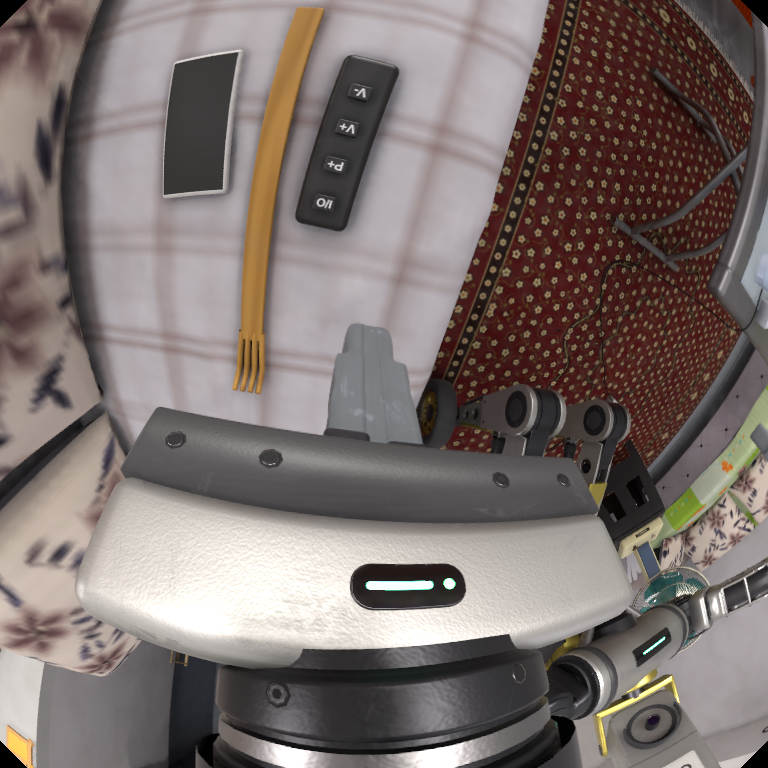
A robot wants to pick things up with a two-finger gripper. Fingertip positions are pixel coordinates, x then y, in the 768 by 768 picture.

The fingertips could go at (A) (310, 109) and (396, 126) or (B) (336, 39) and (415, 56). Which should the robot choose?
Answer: A

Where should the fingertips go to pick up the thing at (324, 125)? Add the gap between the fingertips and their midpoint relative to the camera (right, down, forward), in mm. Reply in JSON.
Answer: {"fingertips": [[306, 133], [383, 151]], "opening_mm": 72, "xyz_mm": [-34, -213, 219]}

